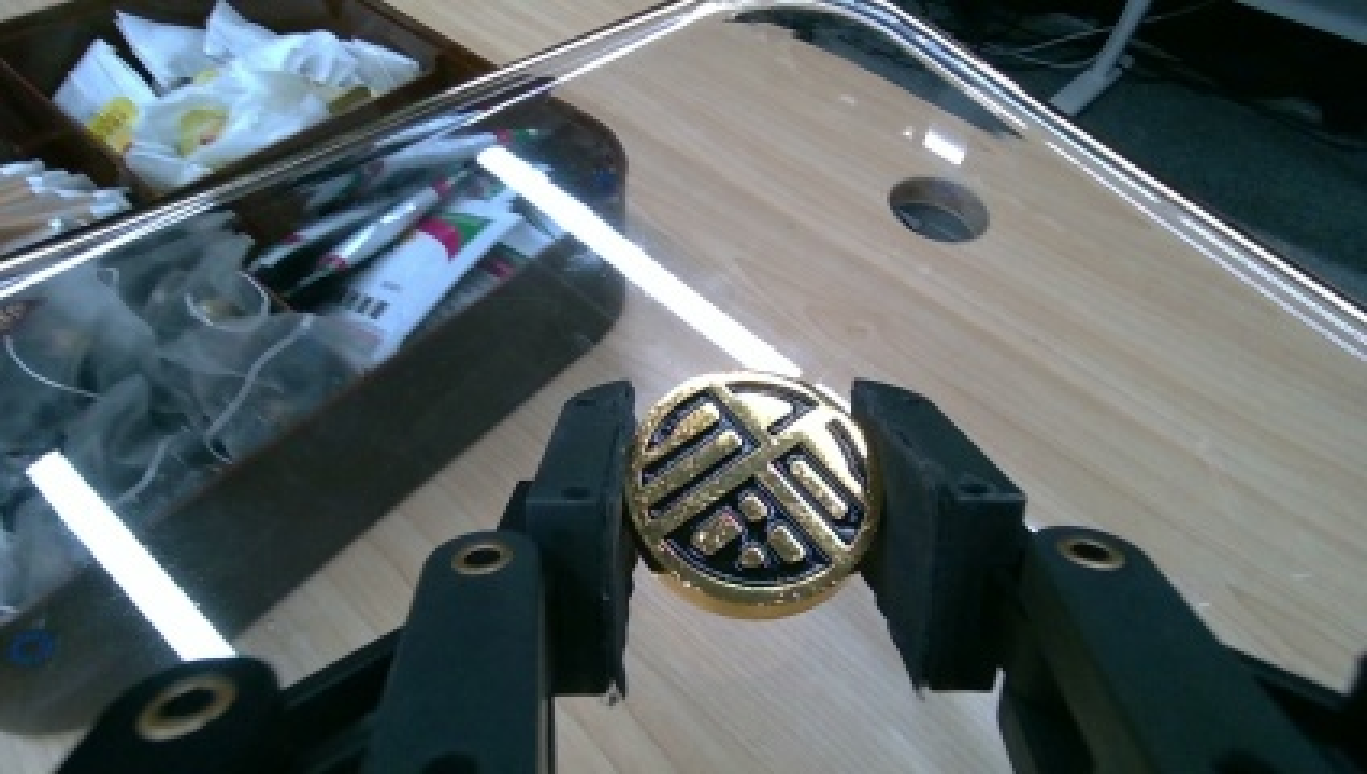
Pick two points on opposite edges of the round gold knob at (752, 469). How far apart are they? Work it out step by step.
Real size ≈ 3.2 cm
Edges: (752, 375), (752, 617)
Size in the image = 617 - 375 = 242 px
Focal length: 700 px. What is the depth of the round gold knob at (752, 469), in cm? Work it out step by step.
Distance = focal length * real size / size in the image = 700 * 3.2 / 242 = 9.3 cm
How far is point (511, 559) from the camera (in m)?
0.068
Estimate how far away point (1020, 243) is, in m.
0.335
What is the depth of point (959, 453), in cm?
8.0
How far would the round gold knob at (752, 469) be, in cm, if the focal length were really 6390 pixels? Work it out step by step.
Distance = focal length * real size / size in the image = 6390 * 3.2 / 242 = 84.5 cm
